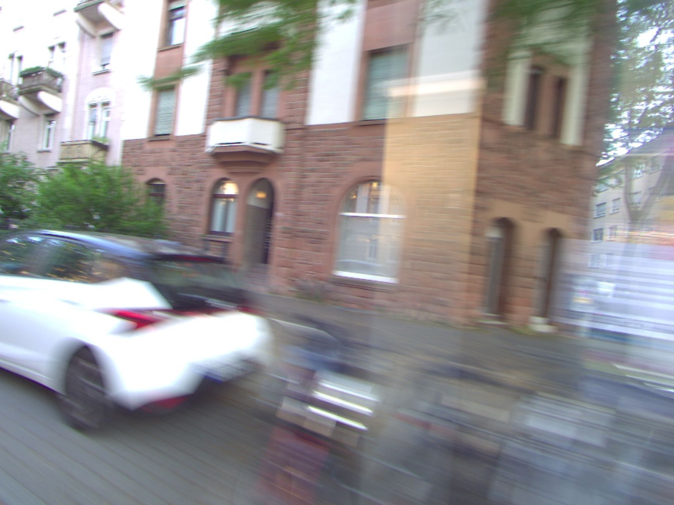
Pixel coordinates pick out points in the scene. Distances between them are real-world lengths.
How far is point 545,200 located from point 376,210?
4726 mm

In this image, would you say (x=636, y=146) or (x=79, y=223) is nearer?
(x=636, y=146)

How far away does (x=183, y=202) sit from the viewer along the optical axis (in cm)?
1582

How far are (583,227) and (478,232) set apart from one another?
13.9 feet

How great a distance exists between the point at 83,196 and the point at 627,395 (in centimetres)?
1290

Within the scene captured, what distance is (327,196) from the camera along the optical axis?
42.1 feet

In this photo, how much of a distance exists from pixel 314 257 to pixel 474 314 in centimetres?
487

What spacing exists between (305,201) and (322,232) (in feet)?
3.97

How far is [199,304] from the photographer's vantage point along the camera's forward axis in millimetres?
3328

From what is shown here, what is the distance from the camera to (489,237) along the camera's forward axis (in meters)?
11.2

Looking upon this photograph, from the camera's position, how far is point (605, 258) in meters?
45.5

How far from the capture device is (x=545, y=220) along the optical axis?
12.2 metres

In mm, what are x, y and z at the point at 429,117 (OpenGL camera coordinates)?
(290, 411, -1343)

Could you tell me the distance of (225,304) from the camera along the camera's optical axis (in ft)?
11.5

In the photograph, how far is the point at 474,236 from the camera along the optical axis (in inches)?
433

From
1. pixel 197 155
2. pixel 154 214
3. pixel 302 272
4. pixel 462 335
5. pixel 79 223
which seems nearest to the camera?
pixel 462 335

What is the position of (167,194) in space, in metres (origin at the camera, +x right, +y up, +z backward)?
(-6.82, 2.25, -16.38)

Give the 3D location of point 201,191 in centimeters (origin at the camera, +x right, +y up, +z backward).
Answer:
(-504, 219, -1526)

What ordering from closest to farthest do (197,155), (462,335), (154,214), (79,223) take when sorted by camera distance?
1. (462,335)
2. (79,223)
3. (154,214)
4. (197,155)

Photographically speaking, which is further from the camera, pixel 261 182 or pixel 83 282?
pixel 261 182

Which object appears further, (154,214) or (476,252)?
(154,214)

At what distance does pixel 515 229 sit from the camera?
11.8m

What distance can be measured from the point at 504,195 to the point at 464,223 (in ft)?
5.29
